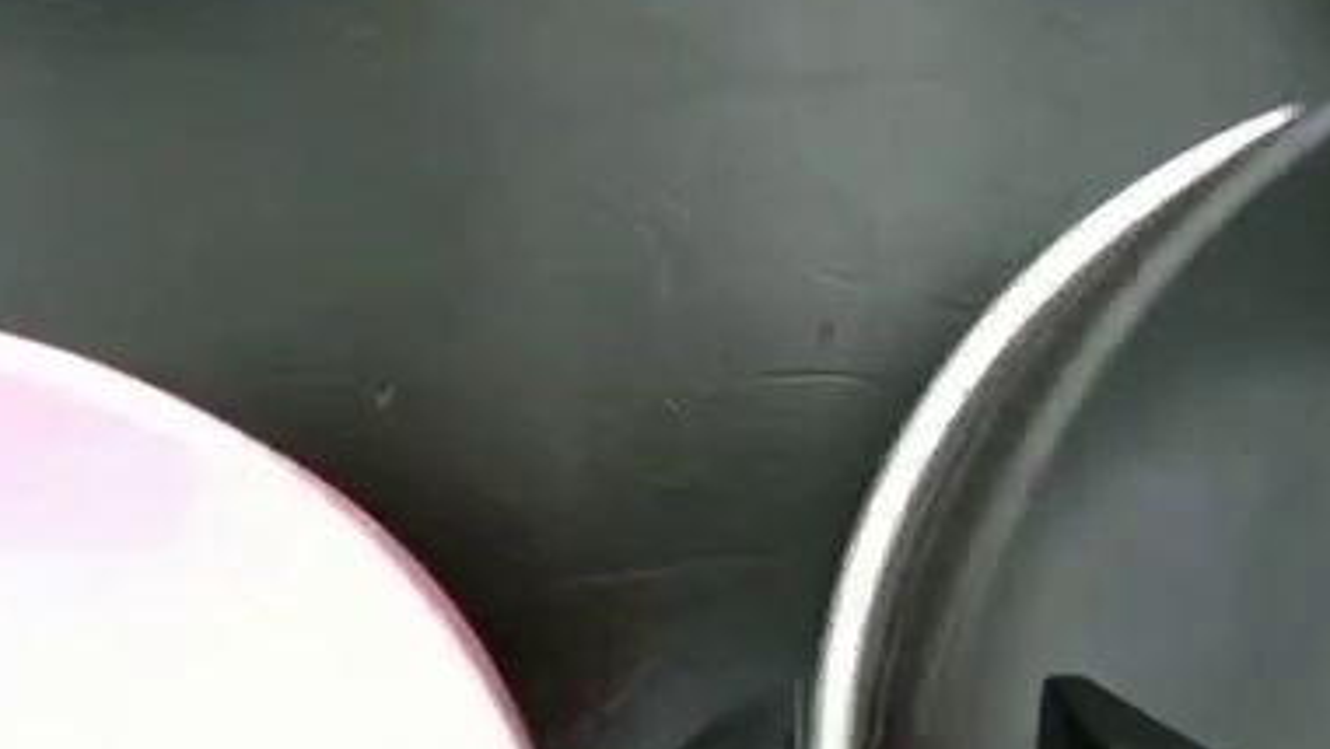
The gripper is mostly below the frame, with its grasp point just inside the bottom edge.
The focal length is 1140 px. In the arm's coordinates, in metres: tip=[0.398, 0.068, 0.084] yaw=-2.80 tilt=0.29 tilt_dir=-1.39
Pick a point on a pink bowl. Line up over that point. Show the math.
Pink bowl: at (96, 715)
Spot straight below the gripper: (915, 726)
Error right in the picture ≈ -0.117 m
Error up in the picture ≈ -0.015 m
Picture right, in the arm's axes = (cos(yaw), sin(yaw)) = (cos(-2.80), sin(-2.80)) = (-0.942, -0.335)
Picture up, in the arm's axes = (-sin(yaw), cos(yaw)) = (0.335, -0.942)
Move = error right × picture right + error up × picture up = -0.117 × (-0.942, -0.335) + (-0.015) × (0.335, -0.942) = (0.105, 0.053) m
New position = tip + move = (0.398, 0.068) + (0.105, 0.053) = (0.503, 0.121) m
Length of the move = √(0.105² + 0.053²) = 0.118 m
Lined up already (within 0.02 m)? 0.118 ≥ 0.02, so no
